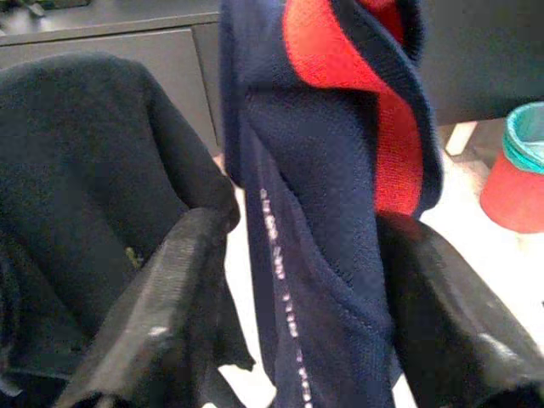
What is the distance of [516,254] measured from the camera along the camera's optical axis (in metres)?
0.862

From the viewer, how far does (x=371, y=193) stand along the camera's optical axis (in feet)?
0.245

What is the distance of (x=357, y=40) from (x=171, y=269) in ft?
0.177

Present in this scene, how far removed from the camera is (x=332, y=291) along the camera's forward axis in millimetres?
71

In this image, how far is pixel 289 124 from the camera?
7.3 centimetres

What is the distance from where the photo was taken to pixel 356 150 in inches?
2.82

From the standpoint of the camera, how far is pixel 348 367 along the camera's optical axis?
74mm

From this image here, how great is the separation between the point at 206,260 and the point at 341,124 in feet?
0.130

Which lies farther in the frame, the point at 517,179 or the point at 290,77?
the point at 517,179

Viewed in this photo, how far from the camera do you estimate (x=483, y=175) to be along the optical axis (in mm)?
1016

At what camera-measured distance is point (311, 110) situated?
0.071 meters

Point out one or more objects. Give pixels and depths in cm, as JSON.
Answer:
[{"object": "navy cloth", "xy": [323, 256], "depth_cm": 7.4}]

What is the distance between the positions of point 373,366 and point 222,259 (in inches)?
1.65

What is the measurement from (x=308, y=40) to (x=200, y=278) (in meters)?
0.049

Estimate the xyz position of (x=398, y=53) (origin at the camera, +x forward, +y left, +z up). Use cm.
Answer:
(6.3, -2.2, 2.7)

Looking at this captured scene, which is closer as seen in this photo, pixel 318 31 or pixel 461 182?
pixel 318 31

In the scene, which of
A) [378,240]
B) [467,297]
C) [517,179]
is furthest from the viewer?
[517,179]

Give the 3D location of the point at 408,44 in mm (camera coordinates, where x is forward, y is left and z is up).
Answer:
(67, -26, 31)
